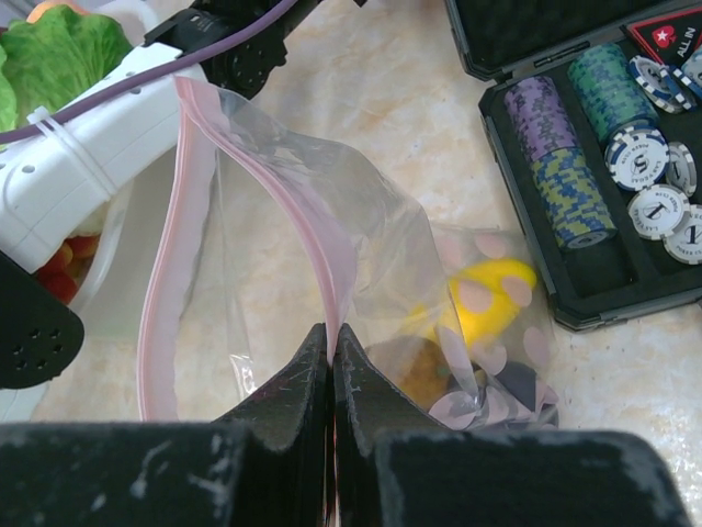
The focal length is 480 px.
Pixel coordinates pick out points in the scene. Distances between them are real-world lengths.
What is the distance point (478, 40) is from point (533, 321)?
234 millimetres

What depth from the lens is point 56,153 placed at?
11.26 inches

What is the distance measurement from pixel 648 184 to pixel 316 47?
383mm

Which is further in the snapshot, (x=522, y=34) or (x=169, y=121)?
(x=522, y=34)

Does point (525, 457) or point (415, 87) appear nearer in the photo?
point (525, 457)

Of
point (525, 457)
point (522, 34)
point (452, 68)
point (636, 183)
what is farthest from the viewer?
point (452, 68)

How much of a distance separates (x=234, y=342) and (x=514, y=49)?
372 mm

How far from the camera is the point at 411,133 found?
47.3cm

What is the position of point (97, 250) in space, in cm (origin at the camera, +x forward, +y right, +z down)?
(36.9, -20.0, -1.0)

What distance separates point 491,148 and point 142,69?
0.285 m

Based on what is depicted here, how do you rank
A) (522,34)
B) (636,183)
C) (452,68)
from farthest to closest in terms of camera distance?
(452,68) → (522,34) → (636,183)

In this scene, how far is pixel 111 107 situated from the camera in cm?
30.3

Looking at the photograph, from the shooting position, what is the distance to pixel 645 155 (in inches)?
13.10

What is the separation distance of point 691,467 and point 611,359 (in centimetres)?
8.3

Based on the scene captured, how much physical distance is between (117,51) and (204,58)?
129mm

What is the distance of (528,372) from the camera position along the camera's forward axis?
0.336m

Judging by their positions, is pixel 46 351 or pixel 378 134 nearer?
pixel 46 351

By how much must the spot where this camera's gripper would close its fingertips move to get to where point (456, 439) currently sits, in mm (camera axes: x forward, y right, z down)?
(-116, 13, -9)

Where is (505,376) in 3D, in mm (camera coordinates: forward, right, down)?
(321, 104, 76)

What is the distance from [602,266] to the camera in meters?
0.340

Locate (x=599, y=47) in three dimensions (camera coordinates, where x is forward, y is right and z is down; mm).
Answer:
(354, 185, -161)

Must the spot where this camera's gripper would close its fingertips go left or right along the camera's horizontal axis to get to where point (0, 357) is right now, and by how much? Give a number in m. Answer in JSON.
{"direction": "left", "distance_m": 0.212}

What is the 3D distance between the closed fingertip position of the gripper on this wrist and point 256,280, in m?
0.357

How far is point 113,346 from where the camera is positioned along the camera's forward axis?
20.89 inches

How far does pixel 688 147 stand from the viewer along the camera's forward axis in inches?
12.92

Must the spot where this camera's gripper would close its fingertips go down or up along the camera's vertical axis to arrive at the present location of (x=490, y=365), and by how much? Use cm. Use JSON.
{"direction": "down", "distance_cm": 4.7}

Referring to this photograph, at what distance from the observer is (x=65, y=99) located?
36.1 centimetres
